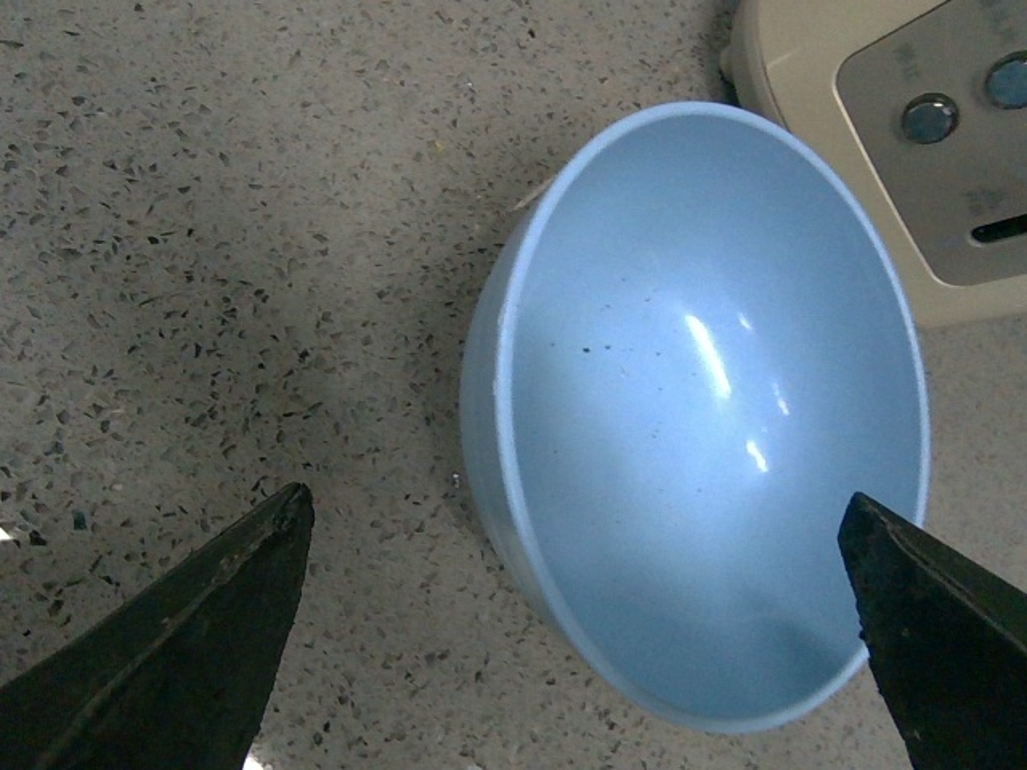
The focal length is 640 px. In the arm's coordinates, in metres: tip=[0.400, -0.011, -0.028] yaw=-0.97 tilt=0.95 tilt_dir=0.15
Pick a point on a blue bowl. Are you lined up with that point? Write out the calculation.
Blue bowl: at (694, 369)
Where the gripper would land if lowered straight down: (414, 535)
Offset right in the picture ≈ 0.081 m
Offset up in the picture ≈ 0.053 m
Picture right, in the arm's axes = (cos(yaw), sin(yaw)) = (cos(-0.97), sin(-0.97)) = (0.565, -0.825)
Picture up, in the arm's axes = (-sin(yaw), cos(yaw)) = (0.825, 0.565)
Move = offset right · picture right + offset up · picture up = 0.081 · (0.565, -0.825) + 0.053 · (0.825, 0.565) = (0.089, -0.037) m
Target = tip + move = (0.400, -0.011) + (0.089, -0.037) = (0.489, -0.048) m
Length of the move = √(0.089² + (-0.037)²) = 0.096 m
Lined up (within 0.02 m)? 0.096 ≥ 0.02, so no
